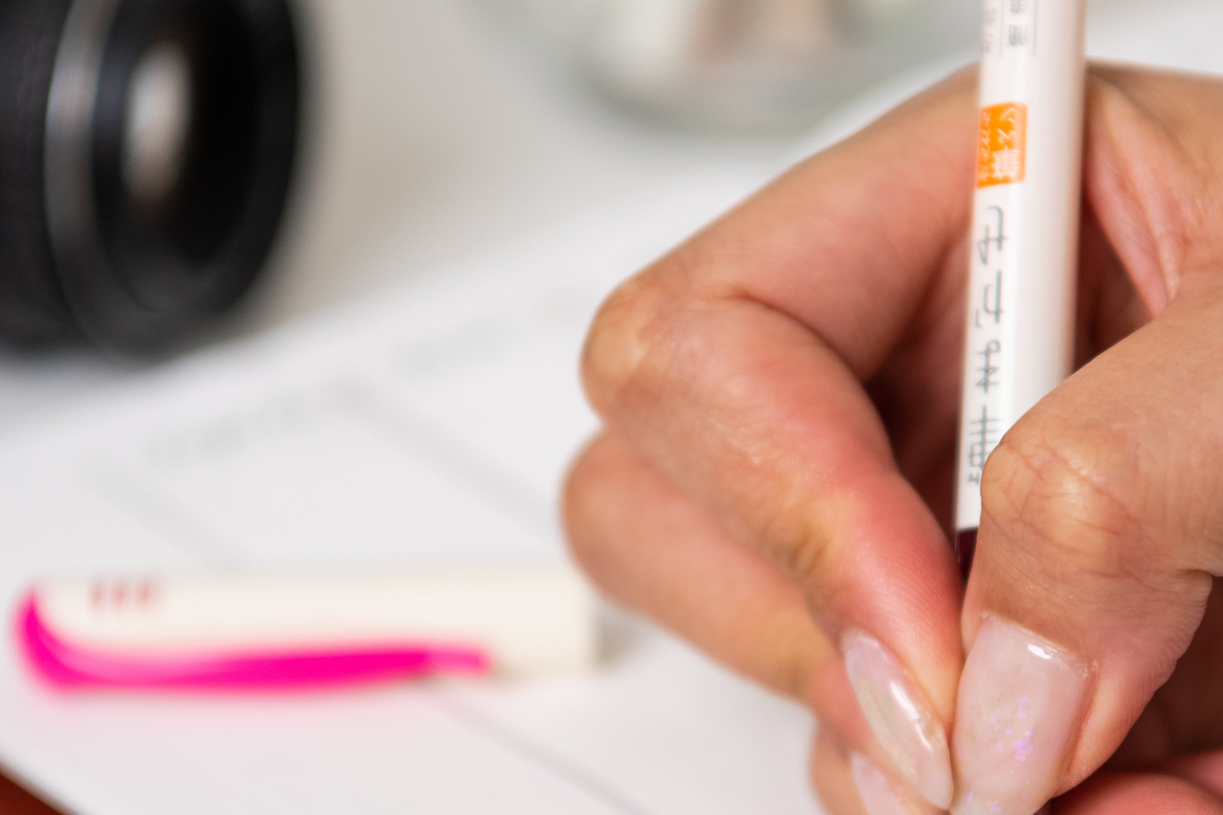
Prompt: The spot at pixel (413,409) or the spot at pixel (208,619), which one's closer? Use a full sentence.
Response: Checking the spot at pixel (208,619) against the spot at pixel (413,409), the one with less depth is the spot at pixel (208,619).

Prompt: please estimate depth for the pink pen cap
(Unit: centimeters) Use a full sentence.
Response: The estimated depth of the pink pen cap from the camera is 31.4 cm.

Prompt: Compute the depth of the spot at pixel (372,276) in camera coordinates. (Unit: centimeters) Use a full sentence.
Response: The distance between the lens and the spot at pixel (372,276) is 42.2 cm.

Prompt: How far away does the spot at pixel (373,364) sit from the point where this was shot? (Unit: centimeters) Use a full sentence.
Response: The camera is separated from the spot at pixel (373,364) by 38.1 cm.

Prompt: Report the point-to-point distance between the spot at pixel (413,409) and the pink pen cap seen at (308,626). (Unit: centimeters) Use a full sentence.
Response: Taking depth into account, the spot at pixel (413,409) and the pink pen cap seen at (308,626) are 6.4 cm apart.

